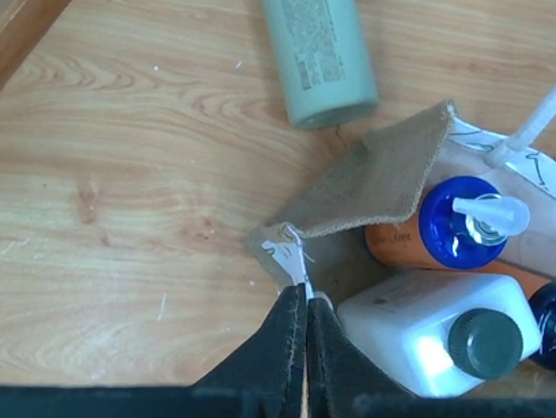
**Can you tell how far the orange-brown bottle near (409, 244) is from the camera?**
32.1 centimeters

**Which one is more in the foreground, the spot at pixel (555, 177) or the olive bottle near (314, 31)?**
the spot at pixel (555, 177)

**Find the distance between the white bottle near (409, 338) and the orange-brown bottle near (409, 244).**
7.0 centimeters

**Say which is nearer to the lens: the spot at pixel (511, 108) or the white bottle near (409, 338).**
the white bottle near (409, 338)

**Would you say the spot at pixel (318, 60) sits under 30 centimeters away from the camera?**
no

